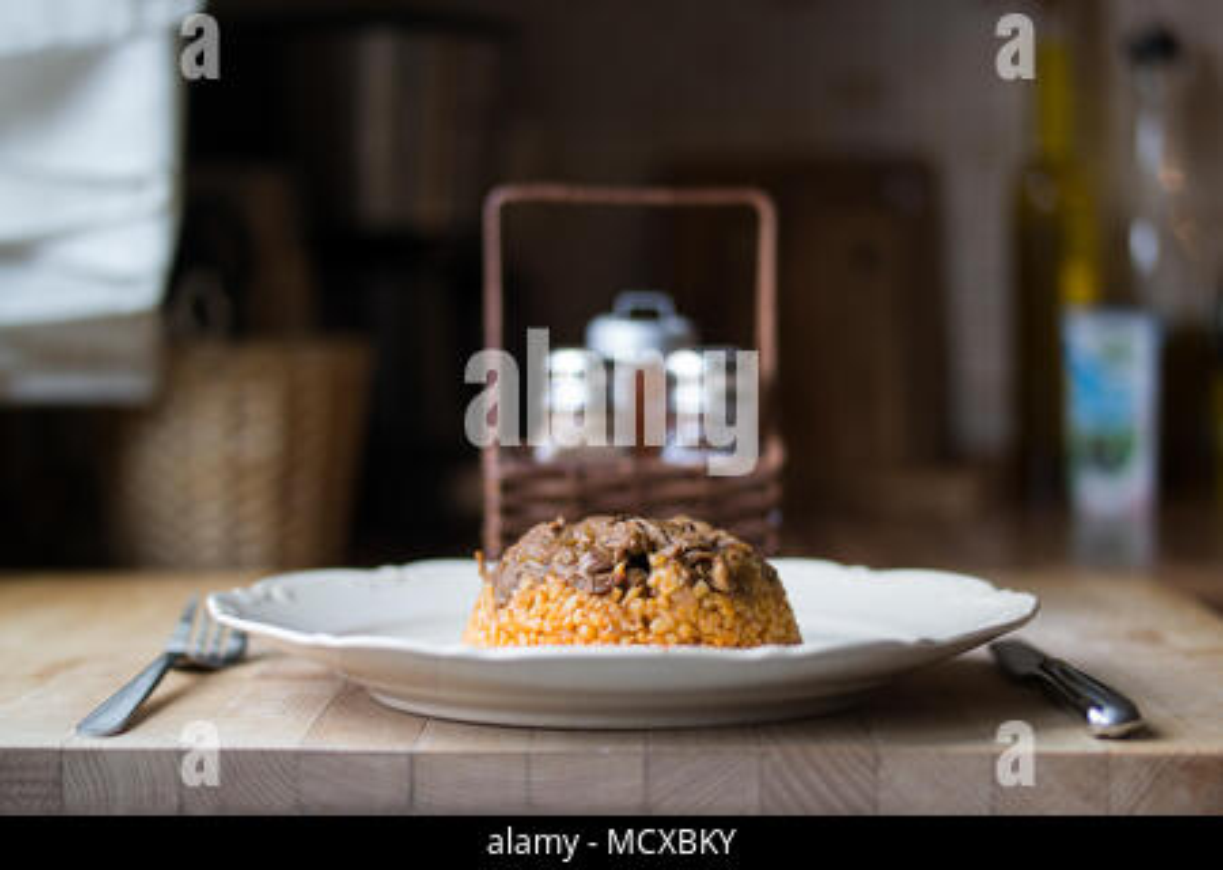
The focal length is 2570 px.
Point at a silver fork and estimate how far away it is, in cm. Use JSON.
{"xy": [178, 653], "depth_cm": 88.9}
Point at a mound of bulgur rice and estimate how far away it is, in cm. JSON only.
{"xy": [631, 588], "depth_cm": 83.9}
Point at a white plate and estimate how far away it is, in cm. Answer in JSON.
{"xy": [618, 683], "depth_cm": 77.1}
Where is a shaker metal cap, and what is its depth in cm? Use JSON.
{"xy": [640, 327], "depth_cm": 117.2}
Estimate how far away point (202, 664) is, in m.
0.90
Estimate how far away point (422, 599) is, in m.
0.94
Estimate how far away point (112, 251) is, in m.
1.44
